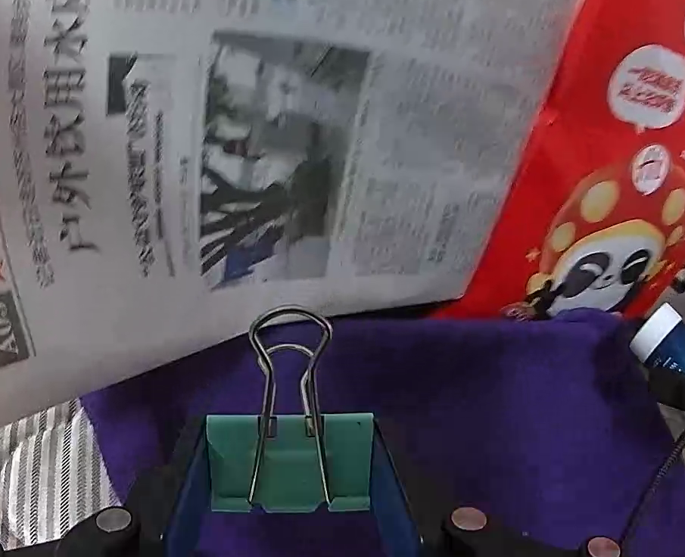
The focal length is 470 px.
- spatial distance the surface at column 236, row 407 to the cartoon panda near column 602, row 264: 24.7 centimetres
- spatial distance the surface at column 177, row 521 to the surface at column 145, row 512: 0.6 centimetres
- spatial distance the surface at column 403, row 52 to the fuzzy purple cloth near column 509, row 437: 21.4 centimetres
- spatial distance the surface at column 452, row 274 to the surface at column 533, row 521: 14.6 centimetres
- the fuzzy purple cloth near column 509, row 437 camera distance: 25.2 centimetres
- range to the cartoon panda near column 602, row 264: 27.7 centimetres
